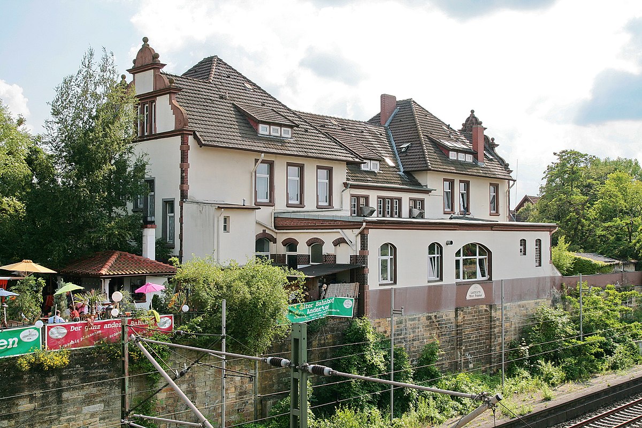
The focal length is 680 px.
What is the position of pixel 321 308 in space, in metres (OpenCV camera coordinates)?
(0.01, 3.04, 22.02)

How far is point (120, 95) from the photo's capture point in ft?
81.3

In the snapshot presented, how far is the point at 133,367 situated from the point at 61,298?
3.77m

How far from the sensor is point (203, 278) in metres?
19.9

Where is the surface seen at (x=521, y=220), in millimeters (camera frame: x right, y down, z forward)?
(20381, 651, 69250)

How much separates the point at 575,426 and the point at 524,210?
172 ft

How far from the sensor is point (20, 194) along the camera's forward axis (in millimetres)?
23438

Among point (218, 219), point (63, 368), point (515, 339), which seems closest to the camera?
point (63, 368)

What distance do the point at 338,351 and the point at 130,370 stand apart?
7.50m

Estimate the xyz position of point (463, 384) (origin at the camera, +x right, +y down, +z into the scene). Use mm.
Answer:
(5401, 6489, 25953)

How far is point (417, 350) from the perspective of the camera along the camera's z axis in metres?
25.8

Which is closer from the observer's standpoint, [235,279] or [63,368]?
[63,368]

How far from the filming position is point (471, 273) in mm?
29719

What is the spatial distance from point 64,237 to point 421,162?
2014 centimetres

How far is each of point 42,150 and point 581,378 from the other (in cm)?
2388

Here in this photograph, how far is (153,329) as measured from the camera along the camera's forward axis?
18031 millimetres

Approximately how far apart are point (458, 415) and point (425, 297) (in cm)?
458

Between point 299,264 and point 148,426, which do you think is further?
point 299,264

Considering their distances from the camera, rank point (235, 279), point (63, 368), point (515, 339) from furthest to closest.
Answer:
1. point (515, 339)
2. point (235, 279)
3. point (63, 368)

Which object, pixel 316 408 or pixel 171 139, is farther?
pixel 171 139

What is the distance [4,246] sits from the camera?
2292cm

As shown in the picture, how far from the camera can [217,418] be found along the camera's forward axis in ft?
63.1

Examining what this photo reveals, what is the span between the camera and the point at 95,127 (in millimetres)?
23891
